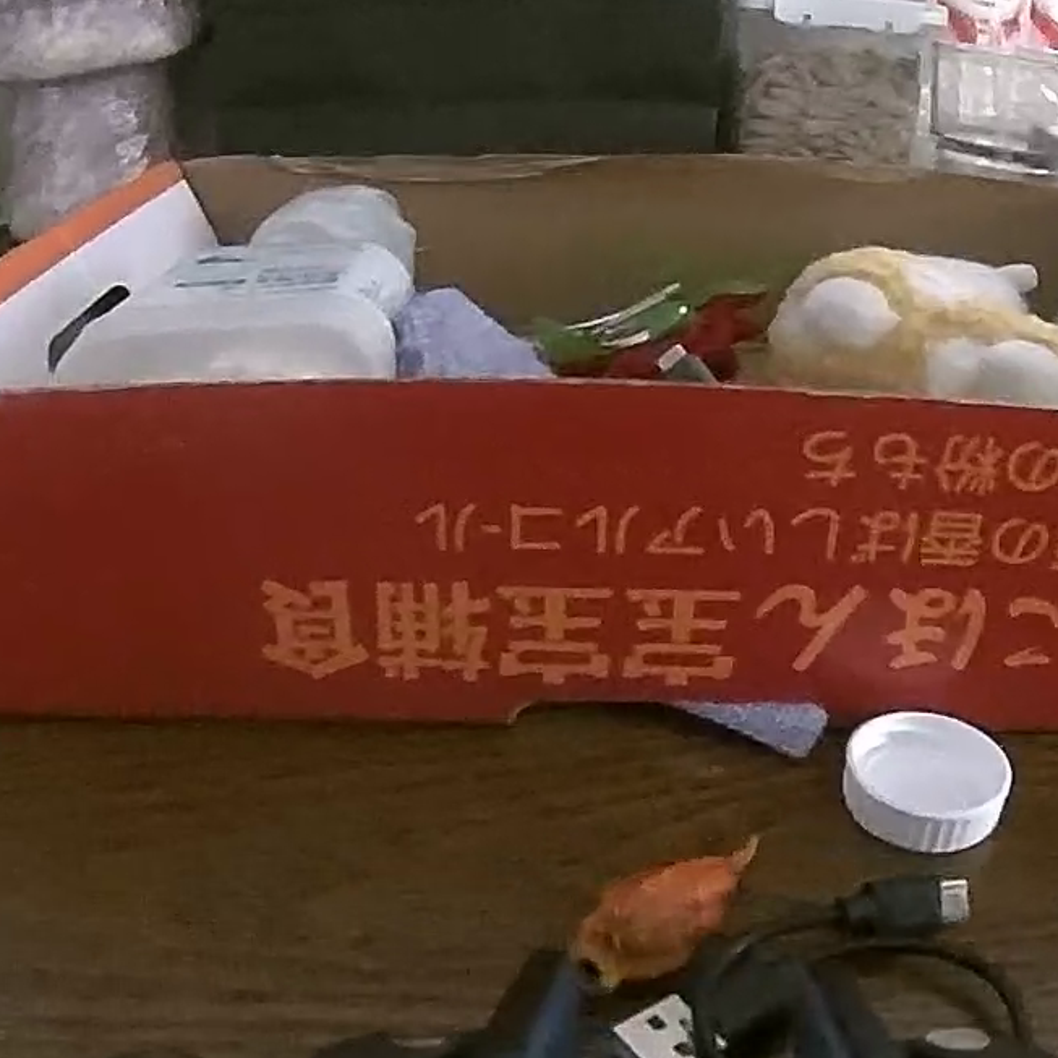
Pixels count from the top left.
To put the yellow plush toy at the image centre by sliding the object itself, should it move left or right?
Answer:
left
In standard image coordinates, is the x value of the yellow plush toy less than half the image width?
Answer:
no
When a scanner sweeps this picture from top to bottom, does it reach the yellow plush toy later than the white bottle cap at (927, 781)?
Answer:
no
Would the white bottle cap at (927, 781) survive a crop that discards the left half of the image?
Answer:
yes
